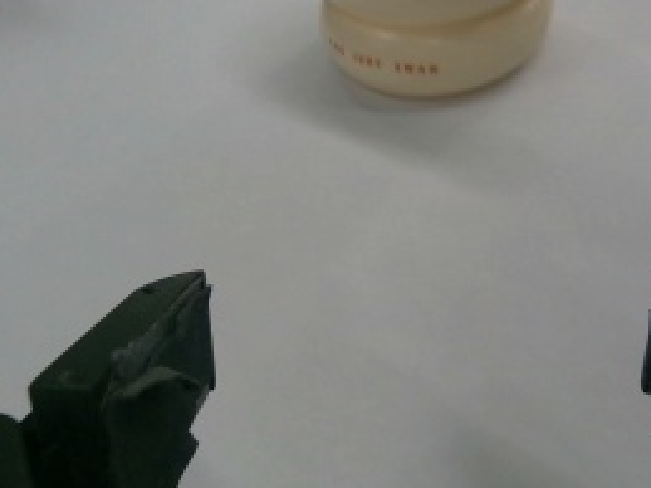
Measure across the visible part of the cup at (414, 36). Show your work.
Real span ≈ 8.9 cm
Opposite edges: (325, 36), (541, 36)
Span in the image = 541 − 325 = 216 px
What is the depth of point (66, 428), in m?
0.064
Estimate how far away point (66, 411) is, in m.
0.064
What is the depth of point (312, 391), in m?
0.165
